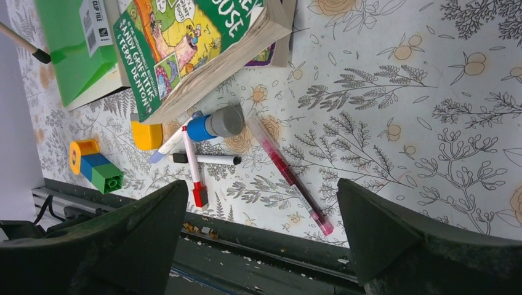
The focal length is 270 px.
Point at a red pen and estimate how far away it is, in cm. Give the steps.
Position in the image: (256, 127)
Edge pixels: (249, 117), (331, 232)
Size in pixels = sqrt((331 - 249)^2 + (232 - 117)^2) = 141 px
True size: about 14.2 cm
Depth = focal length * true size / size in pixels = 270 * 14.2 / 141 = 27.2 cm
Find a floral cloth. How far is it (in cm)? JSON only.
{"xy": [388, 107], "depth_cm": 21.6}
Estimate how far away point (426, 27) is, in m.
0.193
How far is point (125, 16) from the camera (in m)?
0.300
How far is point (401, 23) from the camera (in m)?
0.201
